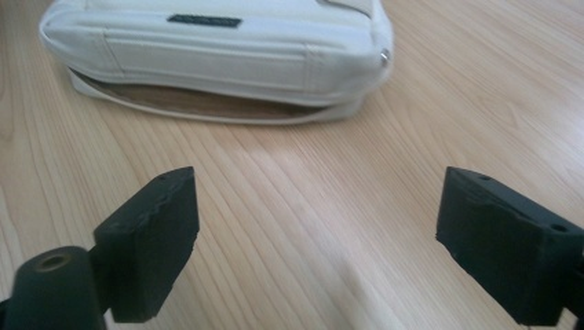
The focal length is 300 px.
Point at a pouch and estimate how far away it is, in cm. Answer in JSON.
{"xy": [221, 47], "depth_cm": 16.7}
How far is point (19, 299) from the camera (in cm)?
5.0
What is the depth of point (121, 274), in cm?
6.3
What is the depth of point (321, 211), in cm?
17.2
